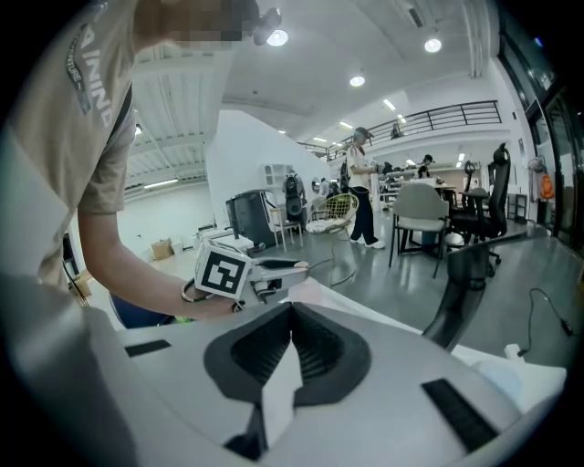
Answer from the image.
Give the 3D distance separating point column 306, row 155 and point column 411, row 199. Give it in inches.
150.1 in

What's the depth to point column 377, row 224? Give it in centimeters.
291.0 cm

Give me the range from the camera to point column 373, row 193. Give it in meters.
4.868 m

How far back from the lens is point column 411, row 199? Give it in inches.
33.0 in

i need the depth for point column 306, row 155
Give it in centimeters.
392.4 cm

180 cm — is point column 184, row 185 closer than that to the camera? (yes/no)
No

